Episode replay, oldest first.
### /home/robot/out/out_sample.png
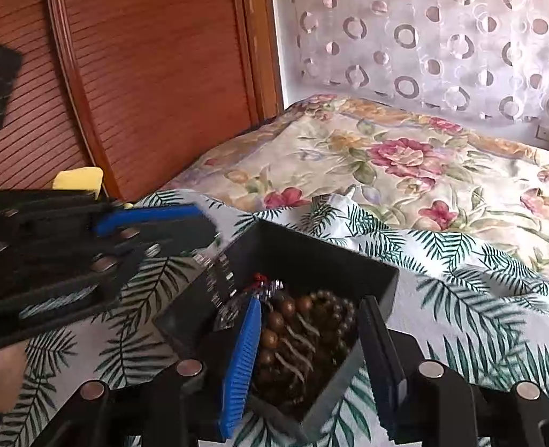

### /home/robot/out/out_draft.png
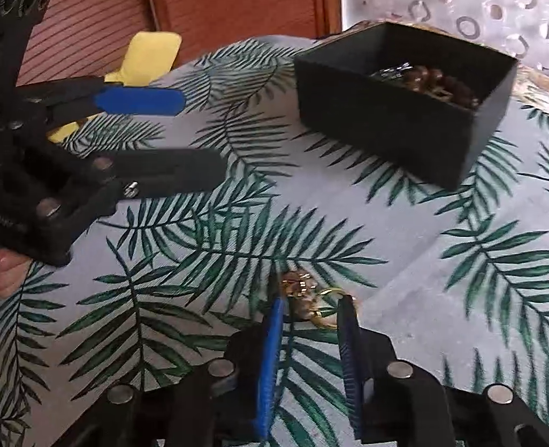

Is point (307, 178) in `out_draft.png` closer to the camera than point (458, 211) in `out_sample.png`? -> Yes.
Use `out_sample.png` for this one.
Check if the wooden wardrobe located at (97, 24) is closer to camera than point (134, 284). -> No.
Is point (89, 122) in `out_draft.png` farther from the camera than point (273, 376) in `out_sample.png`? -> Yes.
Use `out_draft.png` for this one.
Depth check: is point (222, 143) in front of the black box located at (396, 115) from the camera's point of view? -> No.
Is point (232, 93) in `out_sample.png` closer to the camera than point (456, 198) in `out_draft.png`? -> No.
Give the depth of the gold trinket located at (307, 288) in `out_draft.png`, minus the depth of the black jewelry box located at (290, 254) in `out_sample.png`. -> -12.4 cm.
